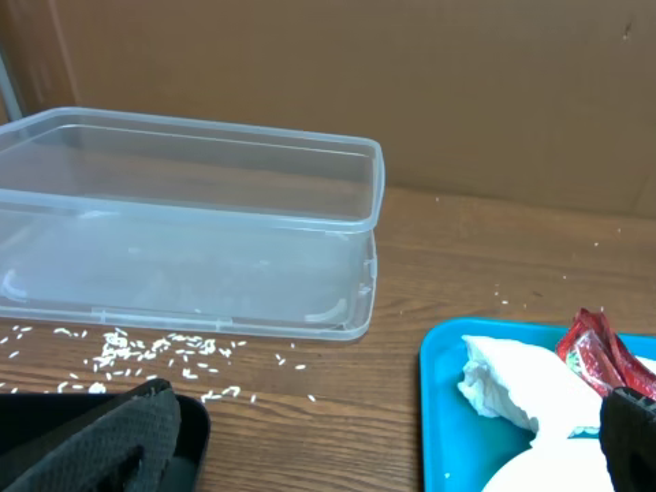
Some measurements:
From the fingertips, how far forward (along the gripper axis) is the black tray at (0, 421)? 10.0cm.
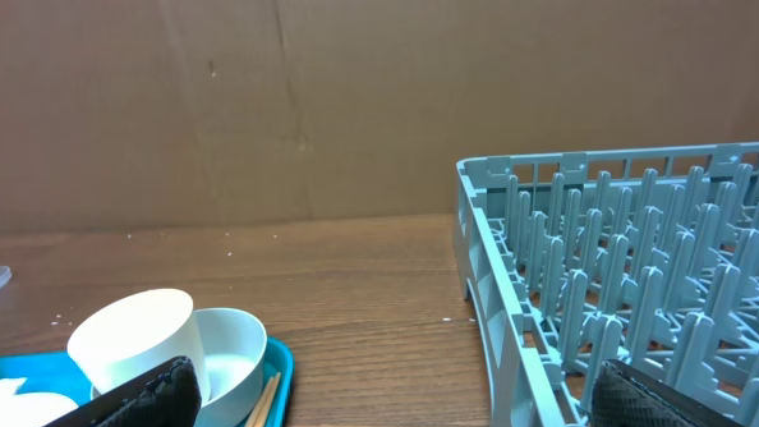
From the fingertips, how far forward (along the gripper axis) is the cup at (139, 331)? 14.5cm.
